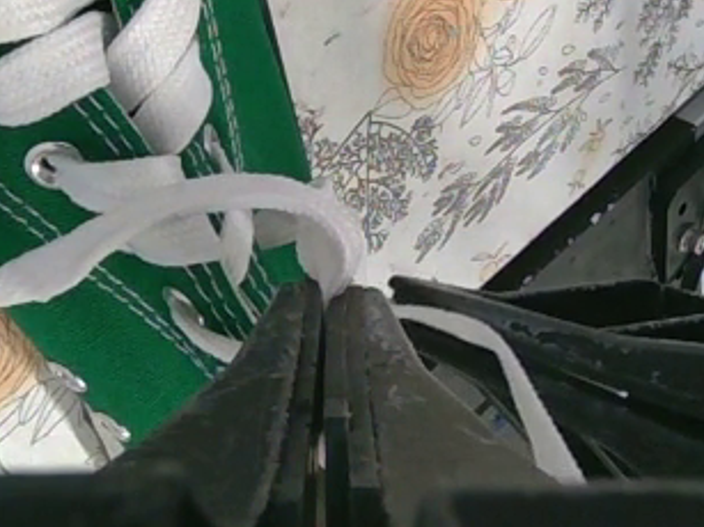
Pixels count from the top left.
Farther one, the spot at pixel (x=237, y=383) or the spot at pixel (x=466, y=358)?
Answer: The spot at pixel (x=466, y=358)
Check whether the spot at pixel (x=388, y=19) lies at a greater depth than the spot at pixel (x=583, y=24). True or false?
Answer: False
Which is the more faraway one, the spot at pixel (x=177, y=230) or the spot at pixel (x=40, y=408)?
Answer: The spot at pixel (x=40, y=408)
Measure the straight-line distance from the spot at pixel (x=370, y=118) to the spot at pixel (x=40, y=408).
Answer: About 114 mm
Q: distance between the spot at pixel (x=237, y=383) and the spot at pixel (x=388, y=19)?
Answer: About 178 mm
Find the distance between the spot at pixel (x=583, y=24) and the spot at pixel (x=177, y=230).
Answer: About 209 mm
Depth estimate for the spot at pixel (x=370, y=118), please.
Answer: About 272 mm
